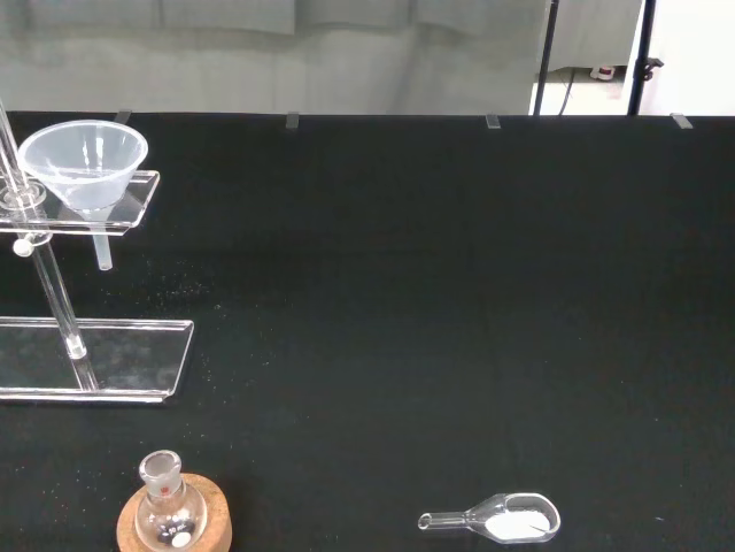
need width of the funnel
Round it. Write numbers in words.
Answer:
Eight centimetres.
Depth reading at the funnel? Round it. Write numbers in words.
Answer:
Fifty-five centimetres.
